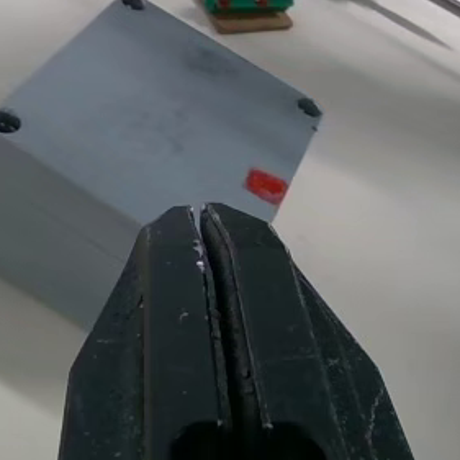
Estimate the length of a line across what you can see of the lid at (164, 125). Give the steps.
Real span ≈ 6.6 cm
Opposite edges: (52, 58), (278, 193)
Apparent span = √((278 - 52)² + (193 - 58)²) = 263 px
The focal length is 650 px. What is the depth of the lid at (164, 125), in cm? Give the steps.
Distance = focal length · real span / apparent span = 650 · 6.6 / 263 = 16.3 cm
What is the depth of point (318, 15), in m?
0.329
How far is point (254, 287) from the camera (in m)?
0.070
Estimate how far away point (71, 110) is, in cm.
15.4
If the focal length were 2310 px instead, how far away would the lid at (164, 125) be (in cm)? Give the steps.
Distance = focal length · real span / apparent span = 2310 · 6.6 / 263 = 58.0 cm
